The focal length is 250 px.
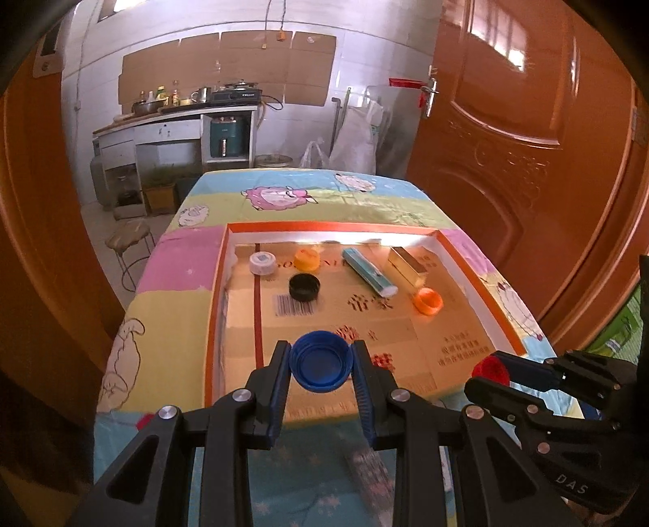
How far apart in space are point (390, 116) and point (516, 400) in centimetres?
179.2

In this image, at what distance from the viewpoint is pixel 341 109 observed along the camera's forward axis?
1.633 m

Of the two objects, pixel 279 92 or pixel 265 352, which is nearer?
pixel 265 352

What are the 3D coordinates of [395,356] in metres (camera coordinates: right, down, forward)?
(0.066, 0.066, 0.211)

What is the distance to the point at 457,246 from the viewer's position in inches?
15.35

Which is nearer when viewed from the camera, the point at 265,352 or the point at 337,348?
the point at 337,348

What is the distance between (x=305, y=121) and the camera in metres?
1.659

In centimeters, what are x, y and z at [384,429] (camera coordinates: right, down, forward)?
(2.0, 4.6, 6.7)

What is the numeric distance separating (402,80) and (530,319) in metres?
1.653

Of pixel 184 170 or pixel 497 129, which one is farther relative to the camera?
pixel 184 170

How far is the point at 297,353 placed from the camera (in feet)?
0.379

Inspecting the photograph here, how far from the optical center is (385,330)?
22.8cm

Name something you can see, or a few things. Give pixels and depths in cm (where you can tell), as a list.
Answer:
- white tiled wall (365,59)
- stove (237,94): 108.5 cm
- blue cap (321,362): 11.6 cm
- counter (175,118): 107.3 cm
- gas cylinder (99,178)
- teal air fryer (225,138): 134.4 cm

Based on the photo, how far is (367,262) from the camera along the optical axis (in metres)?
0.284

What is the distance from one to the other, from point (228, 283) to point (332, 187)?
32.6 centimetres

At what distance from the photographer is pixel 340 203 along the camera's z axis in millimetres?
425

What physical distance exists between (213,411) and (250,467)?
105 mm

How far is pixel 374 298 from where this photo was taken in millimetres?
255
